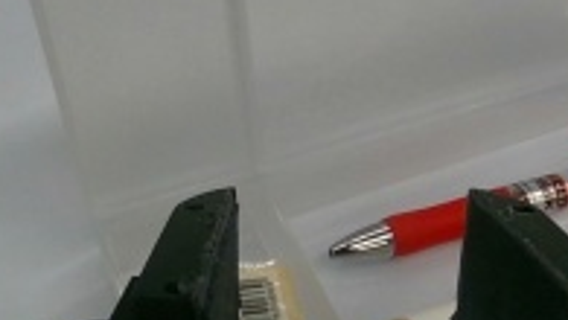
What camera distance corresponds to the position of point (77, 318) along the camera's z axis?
154mm

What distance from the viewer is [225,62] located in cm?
14.8

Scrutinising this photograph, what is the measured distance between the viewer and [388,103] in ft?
0.577

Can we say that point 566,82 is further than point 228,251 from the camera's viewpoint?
Yes

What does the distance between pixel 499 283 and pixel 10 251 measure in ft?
0.419

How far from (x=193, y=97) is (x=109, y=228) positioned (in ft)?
0.124

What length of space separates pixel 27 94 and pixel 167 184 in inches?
2.89

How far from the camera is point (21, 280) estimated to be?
159 millimetres

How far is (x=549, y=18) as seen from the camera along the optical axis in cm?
18.7

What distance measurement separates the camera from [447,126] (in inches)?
7.42

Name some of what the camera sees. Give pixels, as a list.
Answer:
- red pen (537, 193)
- clear plastic pencil case (380, 80)

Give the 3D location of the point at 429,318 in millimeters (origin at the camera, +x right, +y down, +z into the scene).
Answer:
(35, 38, 148)

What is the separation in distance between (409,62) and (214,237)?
103 millimetres

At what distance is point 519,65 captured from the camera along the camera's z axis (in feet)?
0.628

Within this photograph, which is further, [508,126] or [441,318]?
[508,126]

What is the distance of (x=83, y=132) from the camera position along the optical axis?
0.141 m

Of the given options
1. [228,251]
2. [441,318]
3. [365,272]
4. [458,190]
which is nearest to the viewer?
[228,251]

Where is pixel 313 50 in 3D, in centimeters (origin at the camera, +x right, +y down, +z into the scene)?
(0.7, -2.7, 15.7)
